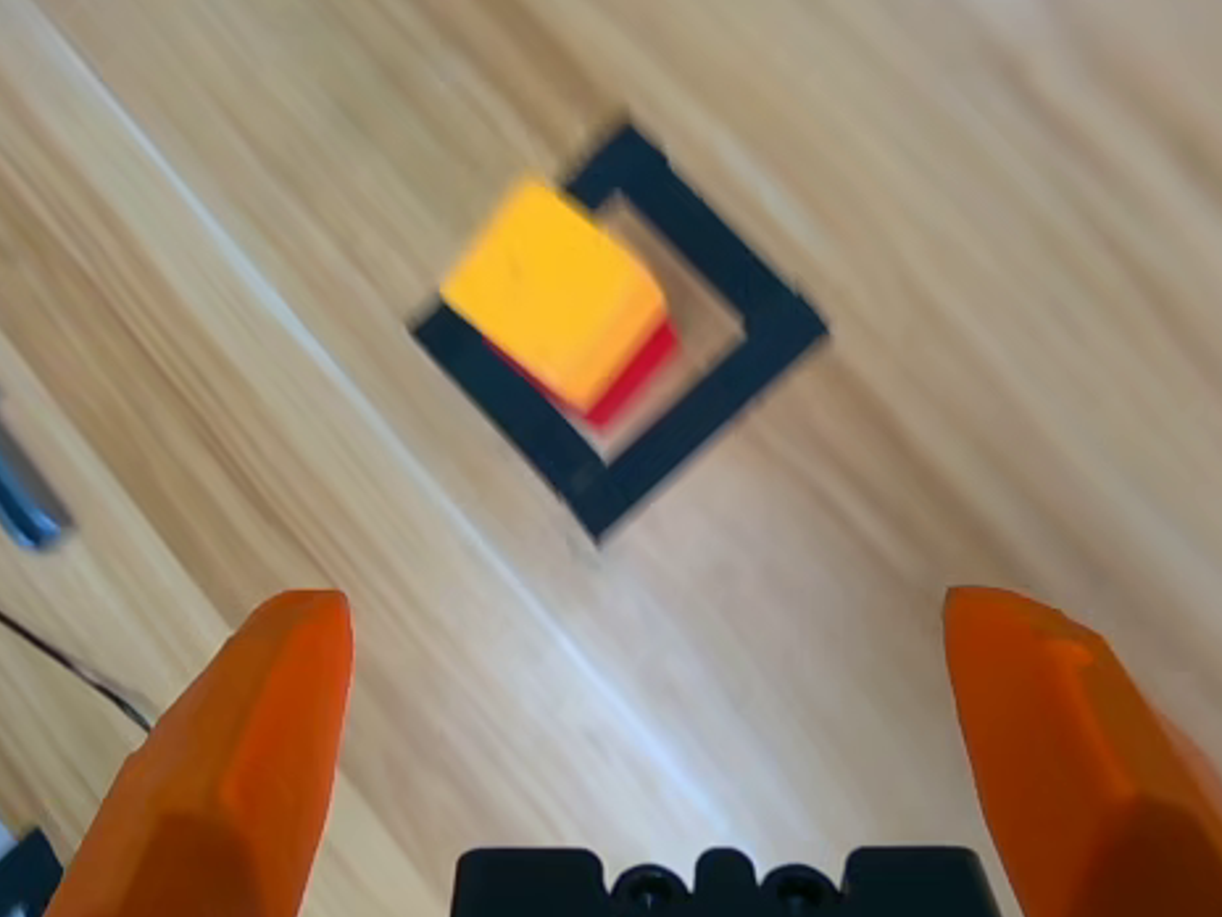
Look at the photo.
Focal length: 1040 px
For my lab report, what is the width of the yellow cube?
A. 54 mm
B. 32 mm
A. 54 mm
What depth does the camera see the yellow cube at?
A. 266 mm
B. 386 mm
A. 266 mm
